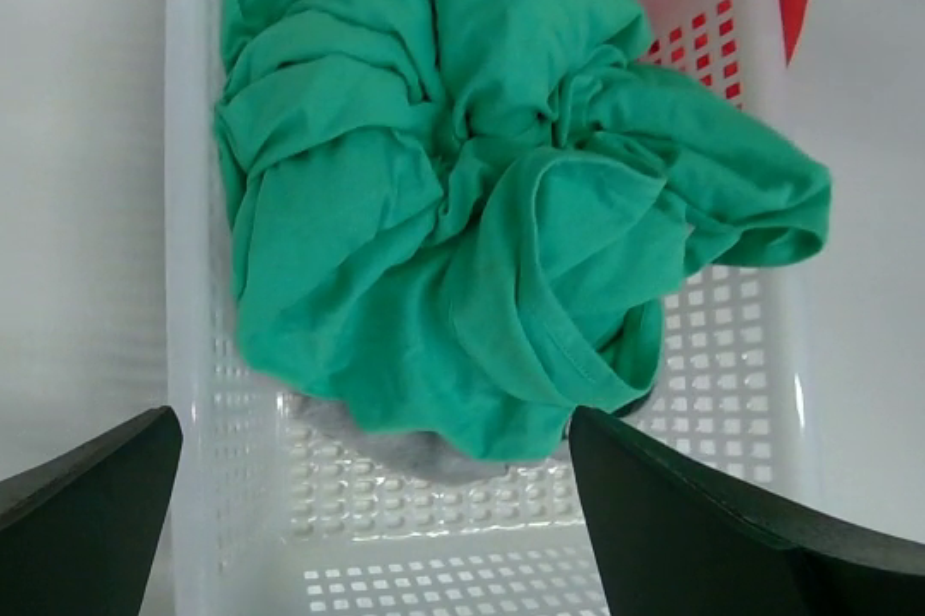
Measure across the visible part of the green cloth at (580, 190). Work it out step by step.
Real size: about 24.6 cm
Opposite edges: (226, 190), (828, 190)
Size in the image = 828 - 226 = 602 px
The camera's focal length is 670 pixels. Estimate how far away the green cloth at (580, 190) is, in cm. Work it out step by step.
Depth = focal length * real size / size in the image = 670 * 24.6 / 602 = 27.4 cm
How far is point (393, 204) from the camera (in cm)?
25.9
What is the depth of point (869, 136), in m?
0.44
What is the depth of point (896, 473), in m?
0.42
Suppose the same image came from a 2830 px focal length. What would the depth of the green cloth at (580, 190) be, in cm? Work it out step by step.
Depth = focal length * real size / size in the image = 2830 * 24.6 / 602 = 115.6 cm
